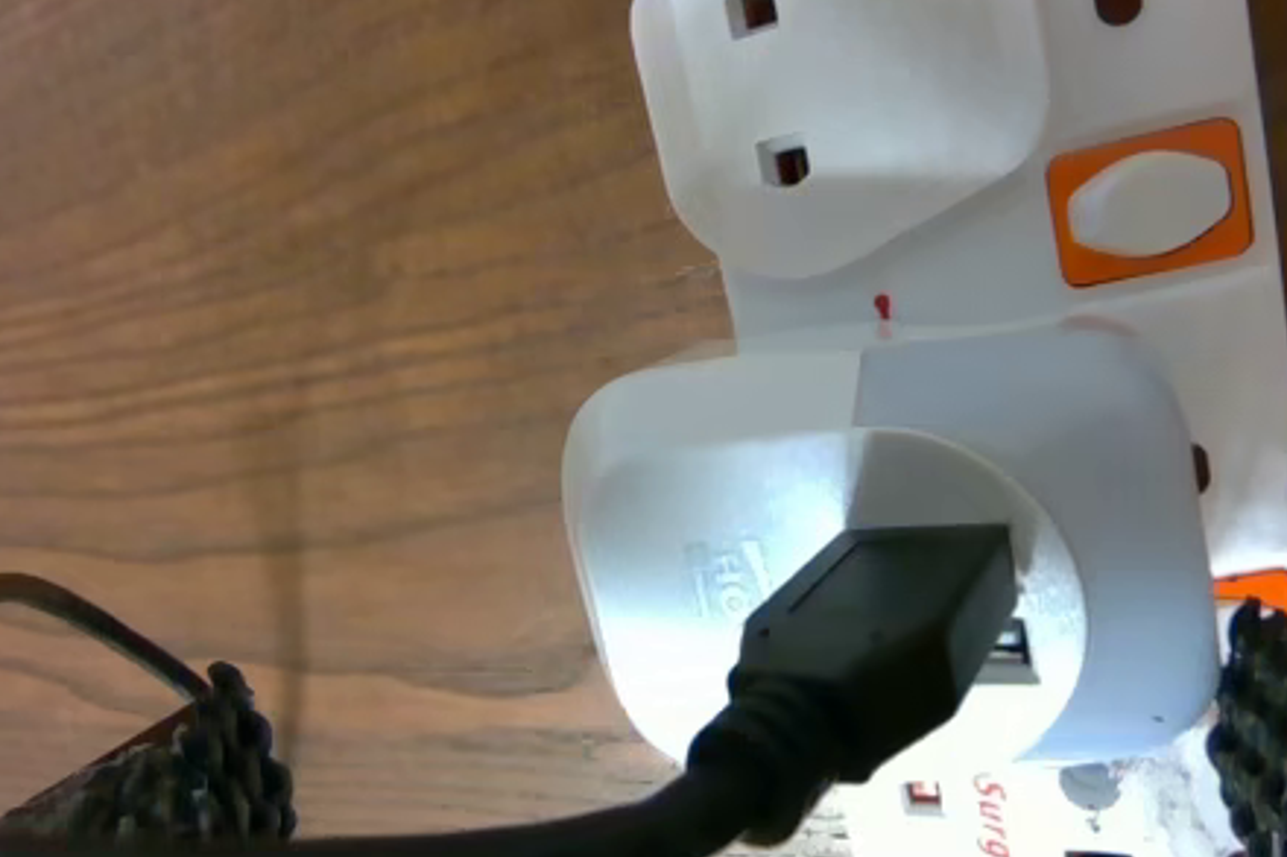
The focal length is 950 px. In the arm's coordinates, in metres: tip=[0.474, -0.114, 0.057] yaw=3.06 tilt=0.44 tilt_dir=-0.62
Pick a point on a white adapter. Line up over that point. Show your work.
White adapter: pixel (946, 62)
Where the gripper would land: (740, 698)
Offset right in the picture ≈ 0.014 m
Offset up in the picture ≈ 0.068 m
Picture right, in the arm's axes = (cos(yaw), sin(yaw)) = (cos(3.06), sin(3.06)) = (-0.997, 0.082)
Picture up, in the arm's axes = (-sin(yaw), cos(yaw)) = (-0.082, -0.997)
Move = offset right × picture right + offset up × picture up = 0.014 × (-0.997, 0.082) + 0.068 × (-0.082, -0.997) = (-0.020, -0.067) m
Target = tip + move = (0.474, -0.114) + (-0.020, -0.067) = (0.454, -0.181) m
Distance to move = √((-0.020)² + (-0.067)²) = 0.070 m
Lined up before the move (within 0.02 m)? 0.070 ≥ 0.02, so no
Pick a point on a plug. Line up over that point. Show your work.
Plug: pixel (835, 27)
Where the gripper would land: (740, 698)
Offset right in the picture ≈ 0.002 m
Offset up in the picture ≈ 0.072 m
Picture right, in the arm's axes = (cos(yaw), sin(yaw)) = (cos(3.06), sin(3.06)) = (-0.997, 0.082)
Picture up, in the arm's axes = (-sin(yaw), cos(yaw)) = (-0.082, -0.997)
Move = offset right × picture right + offset up × picture up = 0.002 × (-0.997, 0.082) + 0.072 × (-0.082, -0.997) = (-0.008, -0.072) m
Target = tip + move = (0.474, -0.114) + (-0.008, -0.072) = (0.466, -0.186) m
Distance to move = √((-0.008)² + (-0.072)²) = 0.072 m
Lined up before the move (within 0.02 m)? 0.072 ≥ 0.02, so no
